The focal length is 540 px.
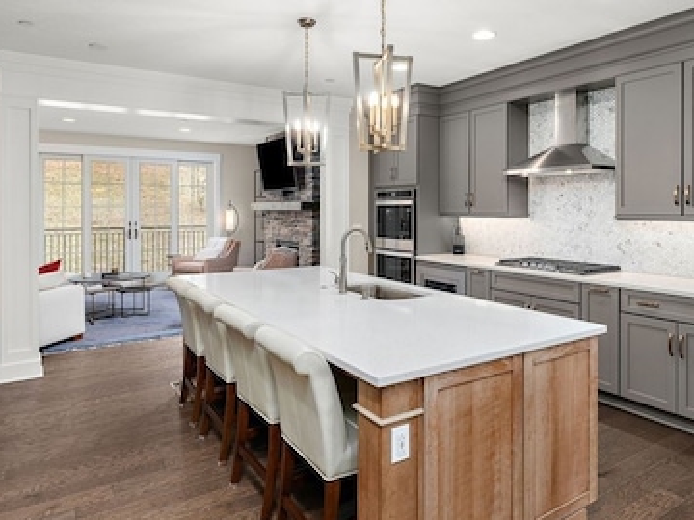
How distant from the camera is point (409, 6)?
316cm

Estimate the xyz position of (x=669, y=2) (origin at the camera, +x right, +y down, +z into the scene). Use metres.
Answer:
(1.98, -1.57, 3.00)

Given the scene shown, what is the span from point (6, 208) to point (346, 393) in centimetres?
332

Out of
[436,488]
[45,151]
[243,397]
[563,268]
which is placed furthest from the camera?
[45,151]

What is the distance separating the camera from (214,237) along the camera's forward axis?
10077mm

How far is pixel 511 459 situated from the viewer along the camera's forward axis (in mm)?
2028

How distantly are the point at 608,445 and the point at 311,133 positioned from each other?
2596mm

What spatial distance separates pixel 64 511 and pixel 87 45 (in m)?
3.18

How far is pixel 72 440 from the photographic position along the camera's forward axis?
3.45 m

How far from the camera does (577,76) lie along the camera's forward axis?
158 inches

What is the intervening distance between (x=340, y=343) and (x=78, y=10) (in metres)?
2.84

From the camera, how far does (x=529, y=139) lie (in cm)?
490

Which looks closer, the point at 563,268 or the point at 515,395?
the point at 515,395

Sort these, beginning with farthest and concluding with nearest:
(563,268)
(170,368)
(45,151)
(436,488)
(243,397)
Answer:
(45,151) → (170,368) → (563,268) → (243,397) → (436,488)

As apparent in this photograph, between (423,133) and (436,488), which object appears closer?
(436,488)

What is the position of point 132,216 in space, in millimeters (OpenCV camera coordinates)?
(-3700, -796, 9658)

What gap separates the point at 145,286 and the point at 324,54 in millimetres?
4520

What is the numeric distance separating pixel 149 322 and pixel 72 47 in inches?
144

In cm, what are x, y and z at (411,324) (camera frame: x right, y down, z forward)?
(29, 27, 234)

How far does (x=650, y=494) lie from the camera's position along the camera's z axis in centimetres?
260

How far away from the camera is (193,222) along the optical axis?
33.6 ft

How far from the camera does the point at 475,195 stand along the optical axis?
5118mm

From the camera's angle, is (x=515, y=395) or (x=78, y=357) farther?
(x=78, y=357)
